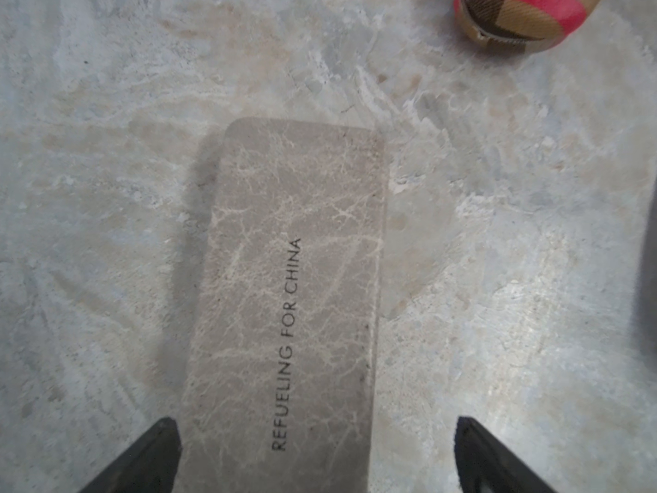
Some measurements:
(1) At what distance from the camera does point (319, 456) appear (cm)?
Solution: ~10.3 centimeters
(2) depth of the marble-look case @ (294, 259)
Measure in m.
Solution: ~0.115 meters
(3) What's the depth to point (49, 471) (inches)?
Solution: ~5.0 inches
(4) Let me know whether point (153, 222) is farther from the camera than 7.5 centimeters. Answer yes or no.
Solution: yes
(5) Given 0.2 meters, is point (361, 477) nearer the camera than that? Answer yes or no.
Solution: yes
